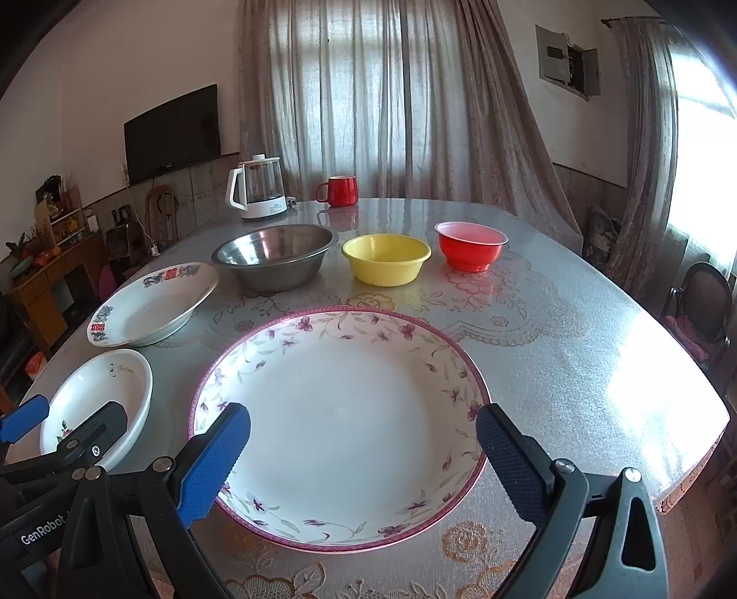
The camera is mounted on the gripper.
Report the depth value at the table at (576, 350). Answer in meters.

About 0.242 m from the camera.

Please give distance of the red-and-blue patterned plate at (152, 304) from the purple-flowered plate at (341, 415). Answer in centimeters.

~32.1 cm

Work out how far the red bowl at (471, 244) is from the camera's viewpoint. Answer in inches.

About 13.9 in.

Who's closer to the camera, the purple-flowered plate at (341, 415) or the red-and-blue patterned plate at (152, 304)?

Should be the purple-flowered plate.

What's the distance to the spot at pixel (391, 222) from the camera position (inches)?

23.8 in, roughly.

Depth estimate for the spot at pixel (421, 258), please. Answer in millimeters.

326 mm, roughly.

